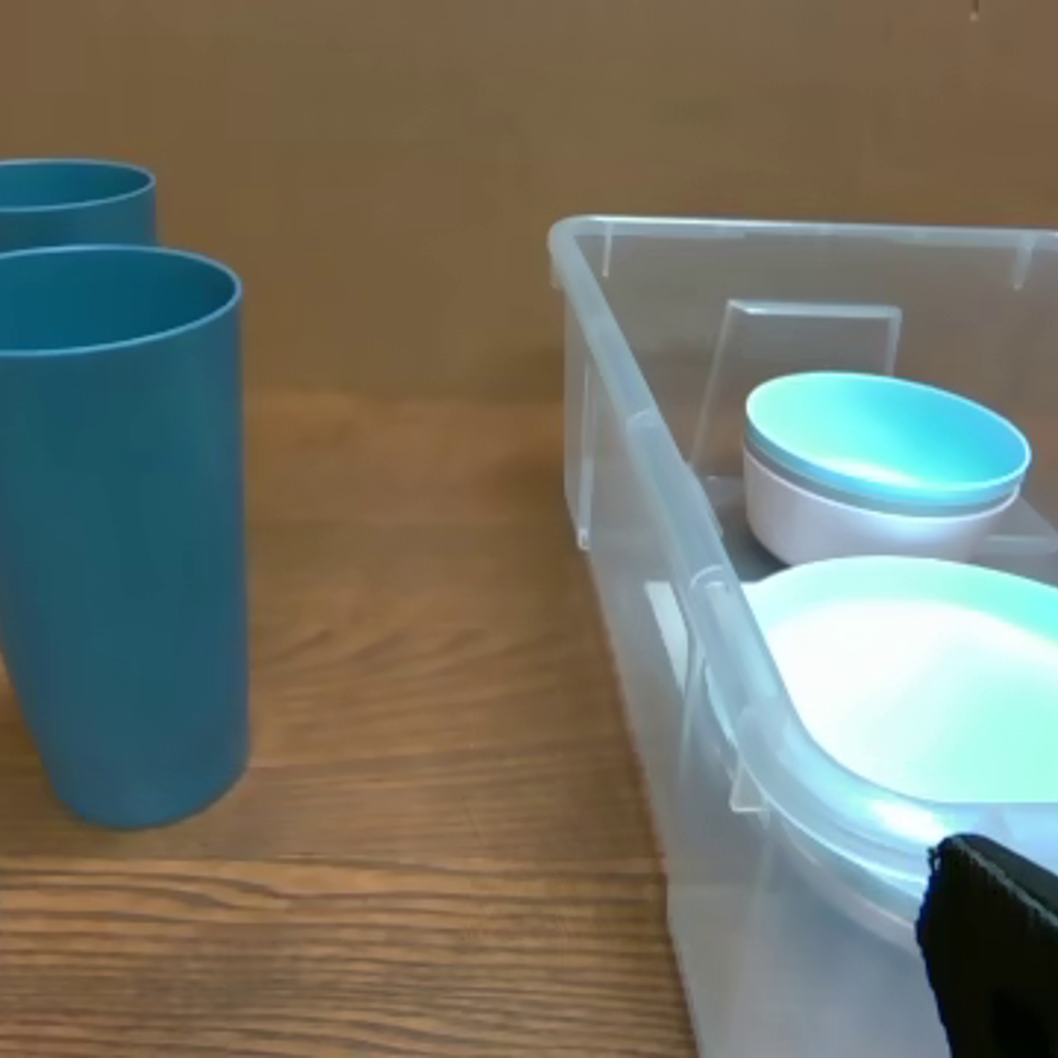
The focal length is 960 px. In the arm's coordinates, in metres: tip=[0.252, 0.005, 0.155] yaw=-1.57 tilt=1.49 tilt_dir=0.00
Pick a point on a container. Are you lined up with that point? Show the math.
Container: pixel (812, 242)
Spot straight below the gripper: below the image
Gap right in the image ~ 0.158 m
Gap up in the image ~ 0.375 m
Image right, in the arm's axes = (cos(yaw), sin(yaw)) = (cos(-1.57), sin(-1.57)) = (0.001, -1.000)
Image up, in the arm's axes = (-sin(yaw), cos(yaw)) = (1.000, 0.001)
Move = gap right * image right + gap up * image up = 0.158 * (0.001, -1.000) + 0.375 * (1.000, 0.001) = (0.375, -0.158) m
New position = tip + move = (0.252, 0.005) + (0.375, -0.158) = (0.627, -0.153) m
Distance to move = sqrt(0.375**2 + (-0.158)**2) = 0.407 m
Lined up (within 0.02 m)? 0.407 >= 0.02, so no
